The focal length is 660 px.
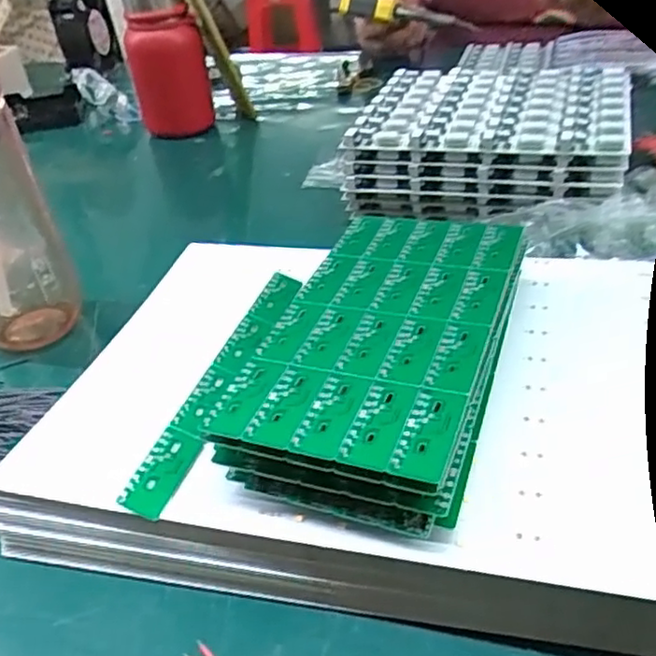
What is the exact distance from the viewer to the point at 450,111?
1.780ft

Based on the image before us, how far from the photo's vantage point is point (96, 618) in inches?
11.42

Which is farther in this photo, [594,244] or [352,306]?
[594,244]

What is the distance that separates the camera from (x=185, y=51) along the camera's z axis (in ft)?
2.451

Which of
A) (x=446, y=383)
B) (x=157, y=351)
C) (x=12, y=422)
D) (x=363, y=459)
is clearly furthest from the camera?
(x=157, y=351)

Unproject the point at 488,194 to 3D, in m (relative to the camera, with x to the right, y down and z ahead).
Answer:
(0.122, -0.101, 0.503)

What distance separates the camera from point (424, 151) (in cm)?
50.0

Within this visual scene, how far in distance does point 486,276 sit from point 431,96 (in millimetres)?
294

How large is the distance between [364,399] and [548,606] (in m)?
0.102

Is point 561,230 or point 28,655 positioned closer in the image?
point 28,655

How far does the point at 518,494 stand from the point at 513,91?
0.397 metres

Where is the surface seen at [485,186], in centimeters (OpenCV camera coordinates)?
(11.8, -10.6, 49.8)

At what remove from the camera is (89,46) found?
3.305 ft

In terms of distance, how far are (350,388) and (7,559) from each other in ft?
0.614

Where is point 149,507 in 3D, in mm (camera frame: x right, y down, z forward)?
(-77, 77, 284)

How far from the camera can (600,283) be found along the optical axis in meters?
0.391

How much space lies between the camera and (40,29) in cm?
113.4

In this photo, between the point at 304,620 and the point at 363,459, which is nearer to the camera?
the point at 363,459

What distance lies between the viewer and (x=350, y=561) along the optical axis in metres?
0.264

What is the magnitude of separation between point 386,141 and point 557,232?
14.5 cm

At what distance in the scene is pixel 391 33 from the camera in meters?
0.863

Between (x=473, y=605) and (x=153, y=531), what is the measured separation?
137 mm

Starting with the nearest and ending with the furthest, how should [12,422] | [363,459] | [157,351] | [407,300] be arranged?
[363,459], [407,300], [12,422], [157,351]
